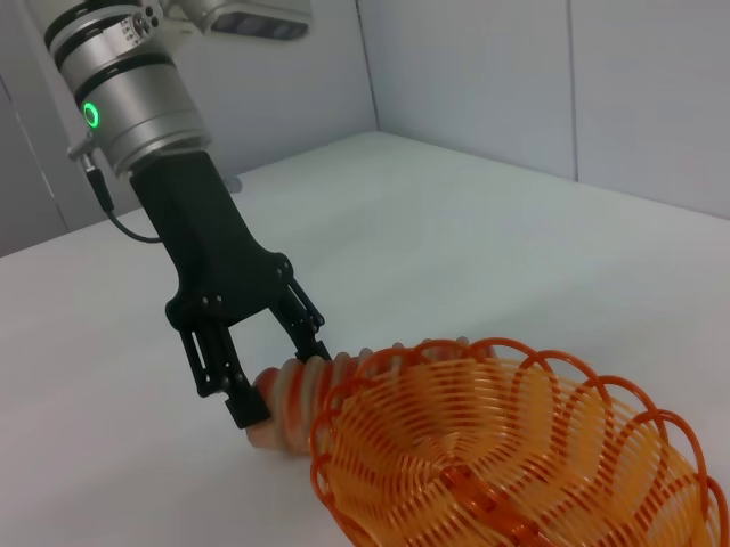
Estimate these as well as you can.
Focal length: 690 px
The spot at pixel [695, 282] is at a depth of 0.455 meters.
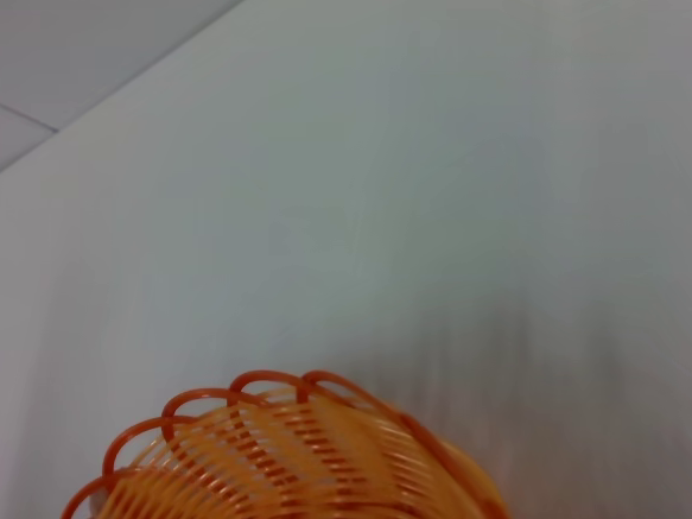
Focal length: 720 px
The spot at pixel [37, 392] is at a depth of 0.438 meters.
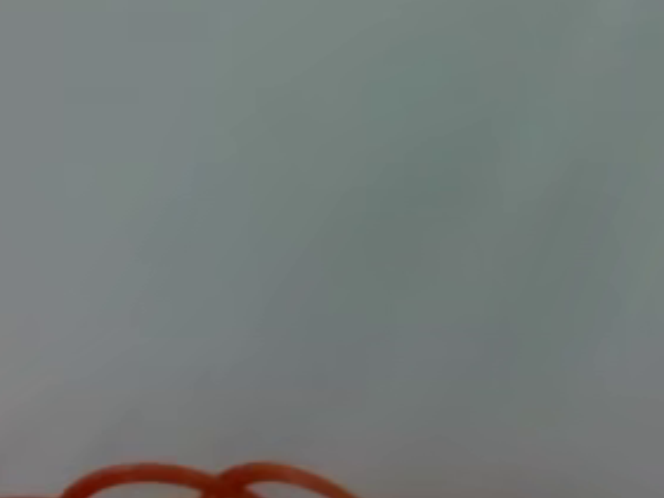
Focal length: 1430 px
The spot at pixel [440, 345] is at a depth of 0.304 meters.
